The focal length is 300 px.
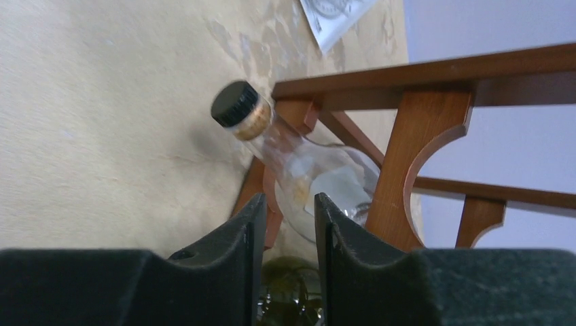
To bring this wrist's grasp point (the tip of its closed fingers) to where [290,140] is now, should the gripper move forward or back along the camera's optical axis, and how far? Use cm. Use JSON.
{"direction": "forward", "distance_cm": 3.7}

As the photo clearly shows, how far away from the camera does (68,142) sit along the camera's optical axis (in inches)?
6.08

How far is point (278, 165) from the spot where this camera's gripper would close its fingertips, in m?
0.044

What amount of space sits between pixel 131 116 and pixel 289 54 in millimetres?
148

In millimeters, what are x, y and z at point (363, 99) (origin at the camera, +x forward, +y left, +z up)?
(206, -49, 48)

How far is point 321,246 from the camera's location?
10.9 centimetres

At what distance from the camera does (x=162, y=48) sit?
18.5cm

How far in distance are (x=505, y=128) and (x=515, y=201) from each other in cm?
18.3

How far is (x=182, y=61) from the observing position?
0.195 m

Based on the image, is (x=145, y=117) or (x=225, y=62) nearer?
(x=145, y=117)

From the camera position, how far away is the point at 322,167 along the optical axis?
19.2 cm

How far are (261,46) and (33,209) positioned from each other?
0.186 m

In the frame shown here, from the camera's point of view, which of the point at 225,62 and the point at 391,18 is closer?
the point at 225,62

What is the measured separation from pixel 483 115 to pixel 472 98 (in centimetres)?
32.0

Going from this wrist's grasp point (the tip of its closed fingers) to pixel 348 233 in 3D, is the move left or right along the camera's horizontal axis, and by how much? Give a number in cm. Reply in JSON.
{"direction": "right", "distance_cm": 1.9}

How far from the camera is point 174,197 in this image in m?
0.201

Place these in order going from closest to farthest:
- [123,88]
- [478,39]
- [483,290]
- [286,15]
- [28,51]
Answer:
[483,290]
[28,51]
[123,88]
[286,15]
[478,39]

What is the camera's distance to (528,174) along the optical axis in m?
0.420

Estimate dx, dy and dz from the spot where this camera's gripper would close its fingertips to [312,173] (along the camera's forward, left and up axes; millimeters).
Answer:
(41, -14, 12)

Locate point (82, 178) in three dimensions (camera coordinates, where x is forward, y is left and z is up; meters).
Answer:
(0.161, 0.116, -0.006)

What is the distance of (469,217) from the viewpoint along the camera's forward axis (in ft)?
0.990

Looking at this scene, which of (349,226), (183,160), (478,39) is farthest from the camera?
(478,39)

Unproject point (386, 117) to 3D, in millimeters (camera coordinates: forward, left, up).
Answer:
(419, -132, 72)

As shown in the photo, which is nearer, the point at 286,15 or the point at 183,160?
the point at 183,160

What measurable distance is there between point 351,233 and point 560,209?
0.275 m

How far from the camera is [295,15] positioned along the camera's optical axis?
0.873 ft

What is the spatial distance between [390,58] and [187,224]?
13.66 inches
